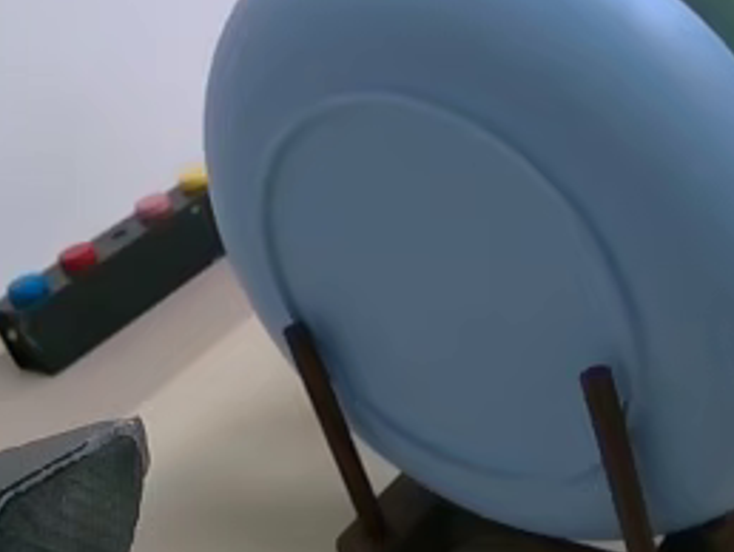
How far into the scene is the spot at pixel (x=590, y=27), counting from the camera? Answer in inches. Just the number.
Answer: 9.0
distance from camera to the spot at pixel (x=433, y=155)? Answer in inches. Just the number.
Answer: 10.2
Is the spot at pixel (x=726, y=522) in excess of 7 in from the lens? Reply YES or NO.
Answer: YES
Tell me how far into the scene the spot at pixel (x=630, y=445) sits, measured from the camera. Answer in inches. Just the number.
Answer: 10.5
Quick one: depth of the spot at pixel (x=81, y=505)? Answer in inches. Just the number.
Answer: 3.5
How far is the spot at pixel (x=590, y=300) from where the picture was taken? Answer in inches. Just the number.
Answer: 9.9
